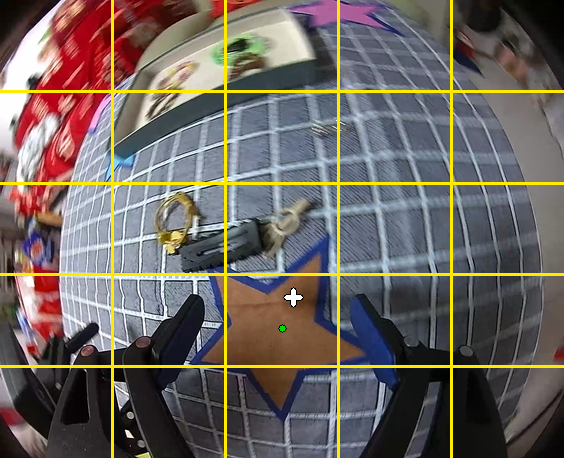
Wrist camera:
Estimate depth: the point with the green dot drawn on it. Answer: around 15.6 centimeters
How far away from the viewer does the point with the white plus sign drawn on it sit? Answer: around 15.7 centimeters
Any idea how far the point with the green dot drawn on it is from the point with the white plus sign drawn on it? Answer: around 2.5 centimeters
